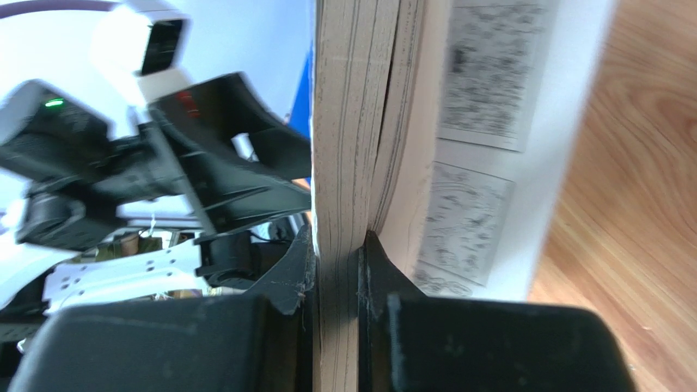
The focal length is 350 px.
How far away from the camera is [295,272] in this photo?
92mm

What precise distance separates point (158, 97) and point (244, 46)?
0.43 metres

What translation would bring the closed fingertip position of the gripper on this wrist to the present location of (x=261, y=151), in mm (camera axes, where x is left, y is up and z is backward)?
(71, 55, -157)

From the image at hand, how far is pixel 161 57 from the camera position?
9.69 inches

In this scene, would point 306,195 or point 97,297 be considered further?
point 97,297

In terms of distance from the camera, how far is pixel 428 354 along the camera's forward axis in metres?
0.03

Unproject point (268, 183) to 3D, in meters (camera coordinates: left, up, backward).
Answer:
(0.051, 0.008, -0.236)

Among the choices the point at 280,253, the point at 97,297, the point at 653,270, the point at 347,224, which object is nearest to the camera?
the point at 347,224

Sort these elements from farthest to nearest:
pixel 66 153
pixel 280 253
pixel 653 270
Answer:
pixel 280 253 → pixel 66 153 → pixel 653 270

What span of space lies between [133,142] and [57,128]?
4.8 cm

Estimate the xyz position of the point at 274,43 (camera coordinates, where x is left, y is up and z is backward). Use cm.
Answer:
(12.6, 27.5, -63.6)

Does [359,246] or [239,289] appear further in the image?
[239,289]

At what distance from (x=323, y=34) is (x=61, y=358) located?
0.268 feet

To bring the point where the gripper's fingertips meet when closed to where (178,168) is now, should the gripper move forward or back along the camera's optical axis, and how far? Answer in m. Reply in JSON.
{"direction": "forward", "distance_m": 0.079}

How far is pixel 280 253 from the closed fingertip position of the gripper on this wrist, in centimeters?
43.5

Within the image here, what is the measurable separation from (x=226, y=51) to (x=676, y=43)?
0.60 meters

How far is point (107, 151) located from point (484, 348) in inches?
12.34

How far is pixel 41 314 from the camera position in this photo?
44.1cm

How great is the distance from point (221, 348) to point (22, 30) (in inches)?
27.11

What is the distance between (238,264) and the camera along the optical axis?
0.50m

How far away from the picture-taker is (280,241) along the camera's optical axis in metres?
0.60

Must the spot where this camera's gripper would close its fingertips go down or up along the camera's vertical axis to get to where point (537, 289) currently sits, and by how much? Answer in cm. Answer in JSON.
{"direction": "down", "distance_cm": 5.6}

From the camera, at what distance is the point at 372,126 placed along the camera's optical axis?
0.333ft

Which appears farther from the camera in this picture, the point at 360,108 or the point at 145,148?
the point at 145,148

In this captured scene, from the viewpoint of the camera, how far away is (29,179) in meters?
0.27

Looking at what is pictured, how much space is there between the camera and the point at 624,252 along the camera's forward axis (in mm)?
225

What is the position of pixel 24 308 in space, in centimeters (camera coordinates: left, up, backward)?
(39.4, -14.1, -43.0)
